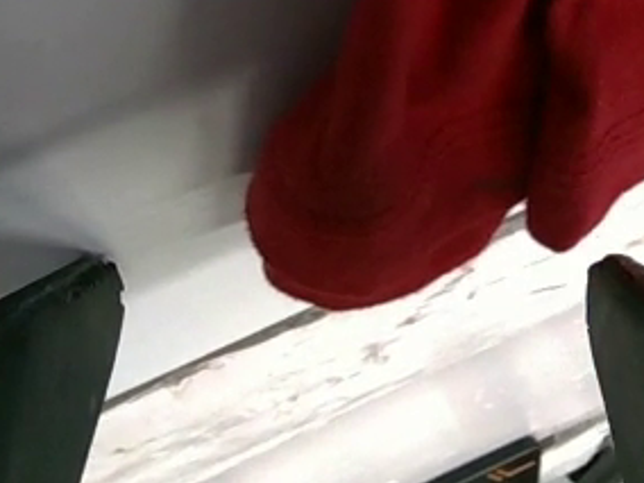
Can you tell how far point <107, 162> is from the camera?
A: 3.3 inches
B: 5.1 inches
B

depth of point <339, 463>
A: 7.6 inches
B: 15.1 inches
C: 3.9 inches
B

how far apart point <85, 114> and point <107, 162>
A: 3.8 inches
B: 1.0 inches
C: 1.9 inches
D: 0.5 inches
D

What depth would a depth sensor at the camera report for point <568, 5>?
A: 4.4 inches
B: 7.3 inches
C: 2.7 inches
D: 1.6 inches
A

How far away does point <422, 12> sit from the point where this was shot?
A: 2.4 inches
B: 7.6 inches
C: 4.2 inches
C

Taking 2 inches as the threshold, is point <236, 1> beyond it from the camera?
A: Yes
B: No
A

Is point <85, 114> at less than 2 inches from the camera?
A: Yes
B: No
B

